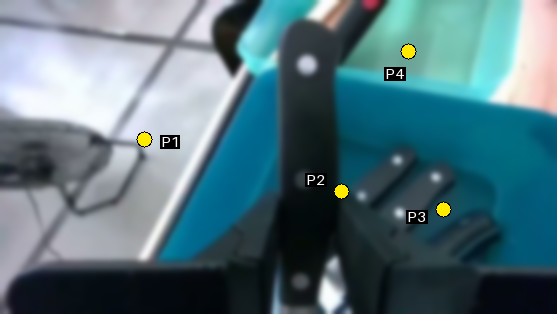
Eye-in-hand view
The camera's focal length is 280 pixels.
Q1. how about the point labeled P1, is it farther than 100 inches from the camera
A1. No

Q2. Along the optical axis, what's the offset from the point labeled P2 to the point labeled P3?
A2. By about 3.3 inches.

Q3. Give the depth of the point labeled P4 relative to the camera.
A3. That's 10.0 inches.

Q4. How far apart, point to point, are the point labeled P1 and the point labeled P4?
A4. I get 60.8 inches.

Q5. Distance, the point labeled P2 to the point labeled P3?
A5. Roughly 4.8 inches in a straight line.

